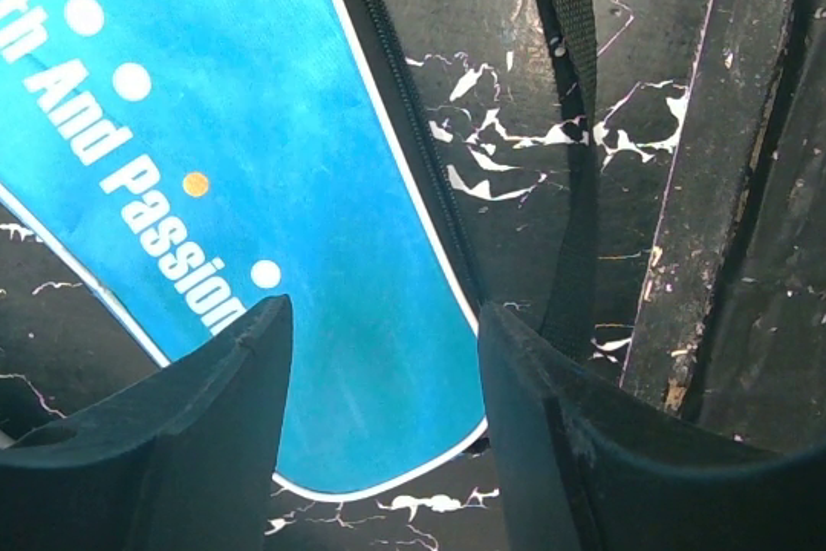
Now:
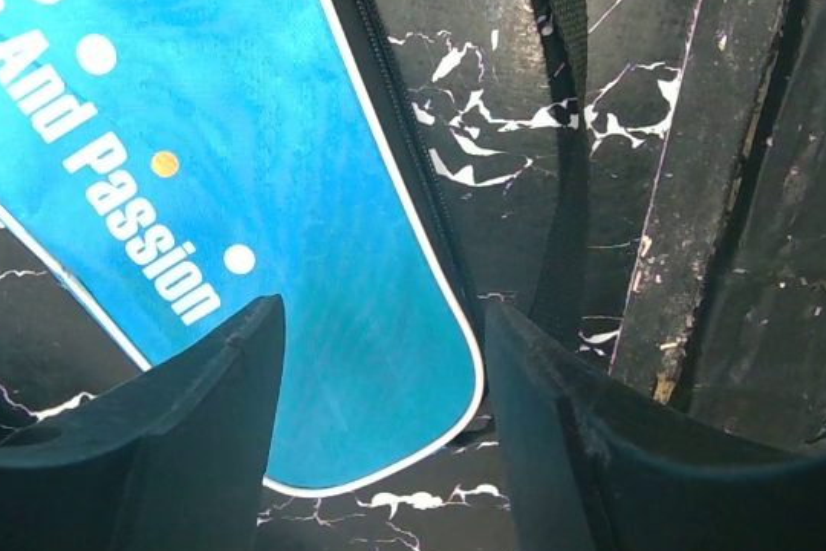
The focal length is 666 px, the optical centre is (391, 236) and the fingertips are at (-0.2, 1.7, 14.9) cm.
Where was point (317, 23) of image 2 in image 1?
[341, 50]
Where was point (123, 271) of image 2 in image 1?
[155, 285]
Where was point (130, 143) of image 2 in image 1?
[164, 164]
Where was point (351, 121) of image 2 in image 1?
[371, 141]
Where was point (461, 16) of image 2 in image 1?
[477, 38]
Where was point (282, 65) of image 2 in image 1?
[307, 90]
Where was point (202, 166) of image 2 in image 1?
[231, 185]
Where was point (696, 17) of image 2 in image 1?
[703, 37]
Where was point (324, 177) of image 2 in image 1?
[345, 195]
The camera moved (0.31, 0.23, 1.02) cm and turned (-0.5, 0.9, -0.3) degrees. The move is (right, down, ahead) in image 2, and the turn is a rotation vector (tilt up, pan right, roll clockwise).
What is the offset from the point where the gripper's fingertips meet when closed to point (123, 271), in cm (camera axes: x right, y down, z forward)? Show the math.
In image 1: (155, 285)
Lens distortion: small
With the camera's turn undone = (155, 285) rotated by (0.5, -0.9, 0.3) degrees = (143, 278)
Parallax in x = 143 − 123 = 20 px
Pixels from centre = 143 − 391 = -248 px
Depth = (focal length × move right − pixels from centre × move ahead) / parallax = (666 × 0.31 − (-248) × 1.02) / 20 = (206.46 − (-252.96)) / 20 = 459.42 / 20 = 23.0 cm
Right of the camera = (x − centre x) × depth / focal length = (123 − 391) × 23.0 / 666 = -9.3 cm
Down from the camera = (y − centre y) × depth / focal length = (271 − 236) × 23.0 / 666 = 1.2 cm
From the fingertips = (right, down, depth) − fingertips = (-9.3, 1.2, 23.0) − (-0.2, 1.7, 14.9) = (-9.1, -0.5, 8.1) cm
Between the fingers? no
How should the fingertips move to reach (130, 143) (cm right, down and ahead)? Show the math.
In image 1: (164, 164)
Lens distortion: small
With the camera's turn undone = (164, 164) rotated by (0.5, -0.9, 0.3) degrees = (152, 156)
Parallax in x = 152 − 130 = 22 px
Pixels from centre = 152 − 391 = -239 px
Depth = (focal length × move right − pixels from centre × move ahead) / parallax = (666 × 0.31 − (-239) × 1.02) / 22 = (206.46 − (-243.78)) / 22 = 450.24 / 22 = 20.5 cm
Right of the camera = (x − centre x) × depth / focal length = (130 − 391) × 20.5 / 666 = -8.0 cm
Down from the camera = (y − centre y) × depth / focal length = (143 − 236) × 20.5 / 666 = -2.9 cm
From the fingertips = (right, down, depth) − fingertips = (-8.0, -2.9, 20.5) − (-0.2, 1.7, 14.9) = (-7.8, -4.6, 5.6) cm
Between the fingers? no
